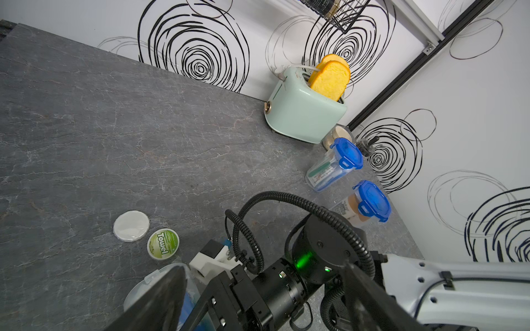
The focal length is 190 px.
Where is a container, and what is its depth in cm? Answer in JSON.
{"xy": [341, 160], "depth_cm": 45.2}
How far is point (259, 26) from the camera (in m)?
0.535
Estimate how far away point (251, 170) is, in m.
0.479
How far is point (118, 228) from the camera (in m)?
0.276
